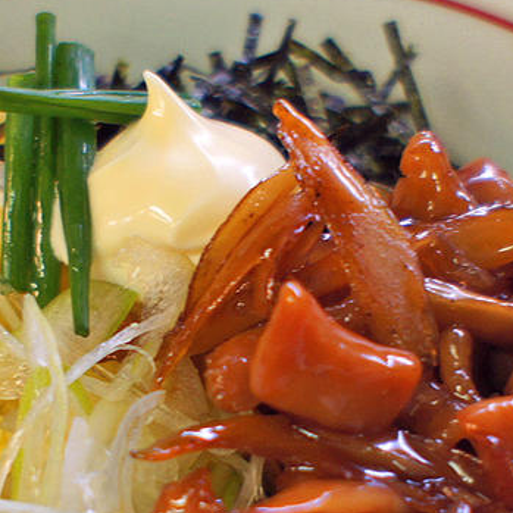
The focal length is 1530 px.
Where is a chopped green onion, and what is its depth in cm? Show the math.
Location: (44, 168)
Endpoints: (44, 12), (44, 306)
Apparent size = 306 − 12 = 294 px
True size ≈ 4.1 cm
Depth = focal length × true size / apparent size = 1530 × 4.1 / 294 = 21.3 cm
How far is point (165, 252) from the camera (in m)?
0.206
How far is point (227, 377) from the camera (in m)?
0.175
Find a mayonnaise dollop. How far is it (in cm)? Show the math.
Location: (169, 181)
Endpoints: (61, 257), (243, 128)
Apparent size = √((243 − 61)² + (257 − 128)²) = 223 px
True size ≈ 3.1 cm
Depth = focal length × true size / apparent size = 1530 × 3.1 / 223 = 21.3 cm
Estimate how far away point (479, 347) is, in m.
0.182
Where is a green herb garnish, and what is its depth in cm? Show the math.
Location: (77, 175)
Endpoints: (74, 43), (83, 334)
Apparent size = √((83 − 74)² + (334 − 43)²) = 291 px
True size ≈ 4.1 cm
Depth = focal length × true size / apparent size = 1530 × 4.1 / 291 = 21.6 cm
